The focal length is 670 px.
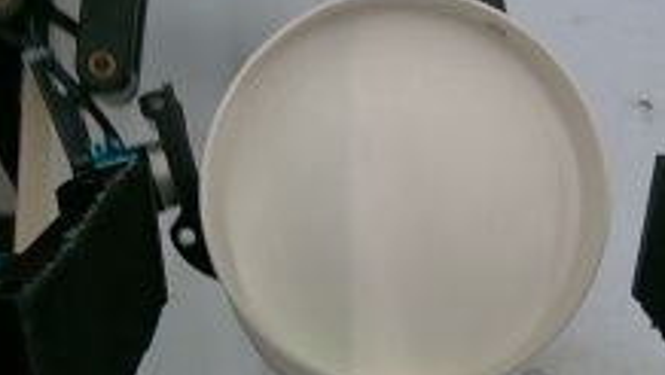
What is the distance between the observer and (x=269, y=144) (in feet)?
0.320

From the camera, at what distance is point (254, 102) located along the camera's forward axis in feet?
0.323

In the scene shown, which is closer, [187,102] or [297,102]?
[297,102]

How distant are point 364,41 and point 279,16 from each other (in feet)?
0.785

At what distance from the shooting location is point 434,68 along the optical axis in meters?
0.099

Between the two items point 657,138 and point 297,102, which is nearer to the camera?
point 297,102

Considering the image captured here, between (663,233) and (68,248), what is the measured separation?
84 mm

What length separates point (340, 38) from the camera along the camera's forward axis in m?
0.100

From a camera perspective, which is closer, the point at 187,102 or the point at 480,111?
the point at 480,111

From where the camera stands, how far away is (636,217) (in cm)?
25.8

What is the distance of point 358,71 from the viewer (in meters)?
0.100

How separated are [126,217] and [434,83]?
1.91 inches

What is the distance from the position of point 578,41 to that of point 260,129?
0.265 metres

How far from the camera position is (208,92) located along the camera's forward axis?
298 mm

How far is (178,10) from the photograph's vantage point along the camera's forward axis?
33.2 centimetres

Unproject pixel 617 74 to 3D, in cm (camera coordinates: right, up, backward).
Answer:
(13.2, 5.2, -30.7)

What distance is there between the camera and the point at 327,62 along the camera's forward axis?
0.328 ft

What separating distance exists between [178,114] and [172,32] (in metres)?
0.205

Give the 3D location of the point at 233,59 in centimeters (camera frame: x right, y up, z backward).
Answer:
(-4.5, 5.9, -31.1)

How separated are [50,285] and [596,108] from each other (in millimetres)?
270

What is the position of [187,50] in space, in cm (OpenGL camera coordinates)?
(-6.7, 6.3, -31.5)
